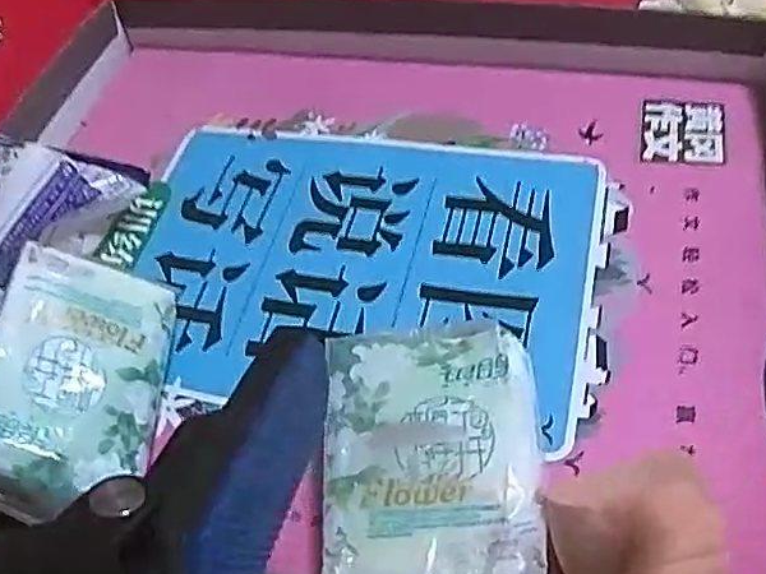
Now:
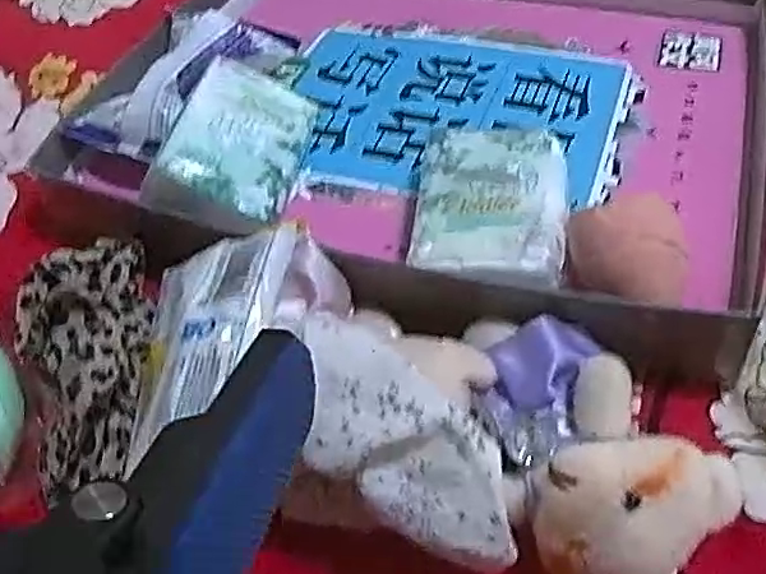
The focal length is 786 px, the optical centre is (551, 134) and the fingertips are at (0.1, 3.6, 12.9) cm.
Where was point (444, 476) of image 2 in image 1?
out of view
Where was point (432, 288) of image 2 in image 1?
out of view
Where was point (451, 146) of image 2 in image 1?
[362, 377]
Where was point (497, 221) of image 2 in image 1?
[442, 519]
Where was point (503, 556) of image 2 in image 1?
out of view
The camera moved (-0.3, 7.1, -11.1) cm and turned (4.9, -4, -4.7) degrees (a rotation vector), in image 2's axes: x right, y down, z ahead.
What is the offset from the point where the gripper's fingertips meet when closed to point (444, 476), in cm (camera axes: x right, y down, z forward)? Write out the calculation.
Same point in image 1: out of view, so can't triangulate
Estimated depth ~ 18.0 cm
Right of the camera ~ -2.6 cm
Down from the camera ~ 8.5 cm
Offset = (right, down, depth) - fingertips = (-2.6, 8.5, 18.0) - (0.1, 3.6, 12.9) = (-2.7, 4.9, 5.1) cm
Would closing now pinch that exact spot? no
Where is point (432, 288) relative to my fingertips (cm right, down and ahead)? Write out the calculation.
Same point in image 1: out of view, so can't triangulate
Estimated depth ~ 25.0 cm
Right of the camera ~ -3.9 cm
Down from the camera ~ 5.0 cm
Offset = (right, down, depth) - fingertips = (-3.9, 5.0, 25.0) - (0.1, 3.6, 12.9) = (-4.0, 1.4, 12.1) cm
Would closing now pinch that exact spot? no
